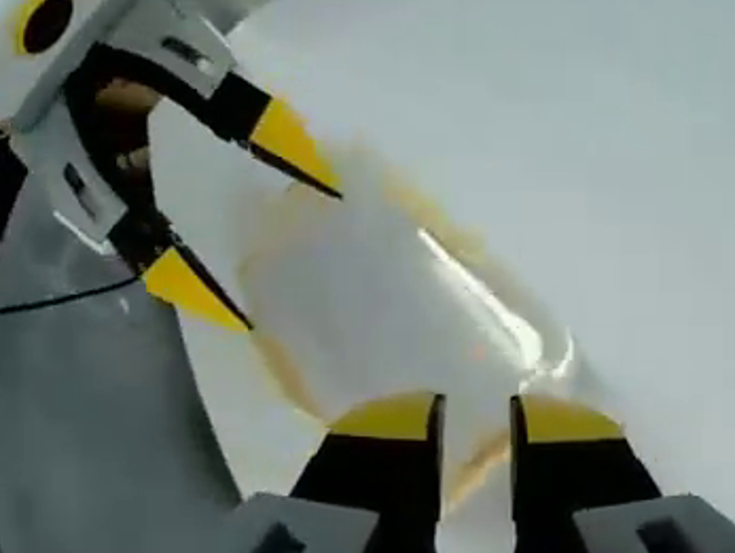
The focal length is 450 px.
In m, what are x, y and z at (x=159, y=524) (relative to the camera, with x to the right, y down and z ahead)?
(-0.158, 0.181, 0.263)

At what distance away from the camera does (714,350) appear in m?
0.171

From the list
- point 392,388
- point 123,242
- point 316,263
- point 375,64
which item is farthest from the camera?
point 375,64

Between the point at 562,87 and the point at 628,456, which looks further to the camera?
the point at 562,87

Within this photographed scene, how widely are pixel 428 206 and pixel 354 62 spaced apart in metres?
0.198

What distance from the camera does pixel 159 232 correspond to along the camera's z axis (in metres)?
0.164

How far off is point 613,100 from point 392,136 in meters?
0.165

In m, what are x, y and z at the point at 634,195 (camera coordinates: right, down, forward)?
(0.151, -0.043, 0.219)

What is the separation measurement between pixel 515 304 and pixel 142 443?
0.301 m

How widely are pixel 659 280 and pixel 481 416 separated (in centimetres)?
11.8

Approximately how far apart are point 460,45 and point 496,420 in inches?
11.58

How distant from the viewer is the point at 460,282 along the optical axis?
0.849ft

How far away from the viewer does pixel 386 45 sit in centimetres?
38.3

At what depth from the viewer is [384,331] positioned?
273 mm

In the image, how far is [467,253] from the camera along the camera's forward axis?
0.865 ft

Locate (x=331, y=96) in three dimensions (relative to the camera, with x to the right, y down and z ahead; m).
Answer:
(-0.038, -0.163, 0.391)

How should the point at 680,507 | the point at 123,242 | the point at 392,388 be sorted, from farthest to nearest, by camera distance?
the point at 392,388, the point at 123,242, the point at 680,507

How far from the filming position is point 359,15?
432 millimetres

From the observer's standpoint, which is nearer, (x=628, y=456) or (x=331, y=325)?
(x=628, y=456)

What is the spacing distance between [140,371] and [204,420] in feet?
0.236

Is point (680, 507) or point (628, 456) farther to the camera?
point (628, 456)

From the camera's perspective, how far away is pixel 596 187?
0.233 meters

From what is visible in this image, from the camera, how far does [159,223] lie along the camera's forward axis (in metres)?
0.165
